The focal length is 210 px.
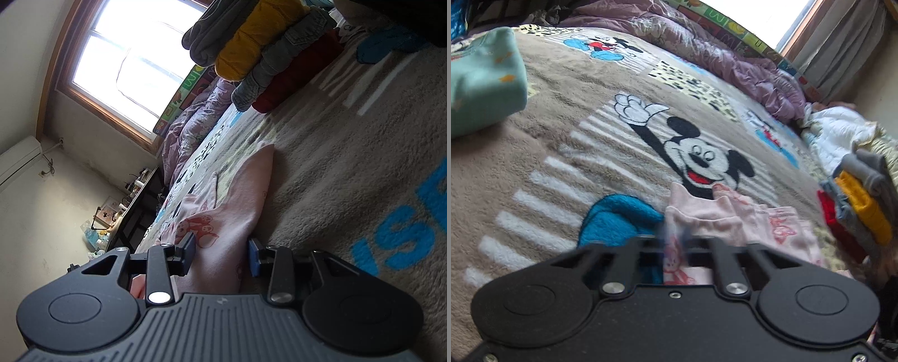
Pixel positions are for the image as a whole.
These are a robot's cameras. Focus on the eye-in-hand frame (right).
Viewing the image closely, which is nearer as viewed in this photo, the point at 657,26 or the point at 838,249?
the point at 838,249

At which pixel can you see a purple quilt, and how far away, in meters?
(731,56), 1.092 meters

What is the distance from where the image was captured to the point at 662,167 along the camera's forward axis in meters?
0.224

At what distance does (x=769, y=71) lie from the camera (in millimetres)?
1208

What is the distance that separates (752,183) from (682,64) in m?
0.688

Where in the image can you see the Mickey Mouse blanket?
(590, 111)

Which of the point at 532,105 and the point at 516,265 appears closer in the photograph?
the point at 516,265

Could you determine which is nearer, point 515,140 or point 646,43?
point 515,140

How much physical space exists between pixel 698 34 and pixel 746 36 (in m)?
0.384

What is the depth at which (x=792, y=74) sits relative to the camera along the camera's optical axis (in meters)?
1.301

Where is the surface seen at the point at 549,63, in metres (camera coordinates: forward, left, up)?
(0.271, 0.217, 0.201)

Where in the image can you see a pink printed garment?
(741, 223)

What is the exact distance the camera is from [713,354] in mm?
36

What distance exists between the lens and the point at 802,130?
117.3 cm

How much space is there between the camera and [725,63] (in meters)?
1.044

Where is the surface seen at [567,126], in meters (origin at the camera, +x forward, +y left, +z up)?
(0.192, 0.113, 0.056)

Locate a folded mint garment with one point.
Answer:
(484, 83)

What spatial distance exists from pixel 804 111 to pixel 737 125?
3.374 ft

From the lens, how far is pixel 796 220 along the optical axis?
0.837ft

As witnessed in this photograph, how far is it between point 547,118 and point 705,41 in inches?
49.17

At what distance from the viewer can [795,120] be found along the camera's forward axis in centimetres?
118.3
